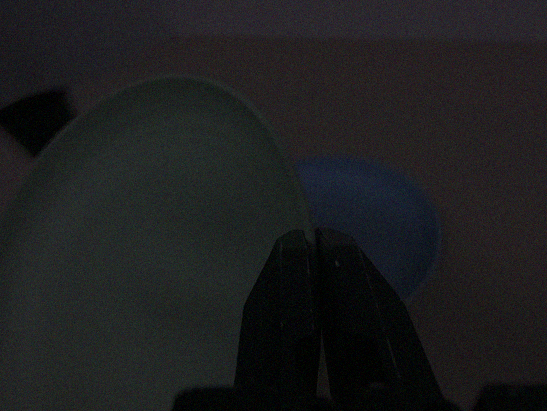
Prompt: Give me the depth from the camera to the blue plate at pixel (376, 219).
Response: Approximately 28.2 centimetres

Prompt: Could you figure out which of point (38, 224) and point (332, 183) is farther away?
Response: Point (332, 183)

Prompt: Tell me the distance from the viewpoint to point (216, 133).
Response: Approximately 14.2 centimetres

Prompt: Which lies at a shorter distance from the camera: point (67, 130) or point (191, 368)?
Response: Point (191, 368)

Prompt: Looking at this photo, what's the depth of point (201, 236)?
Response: Approximately 13.9 centimetres

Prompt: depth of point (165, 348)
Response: Approximately 13.2 centimetres

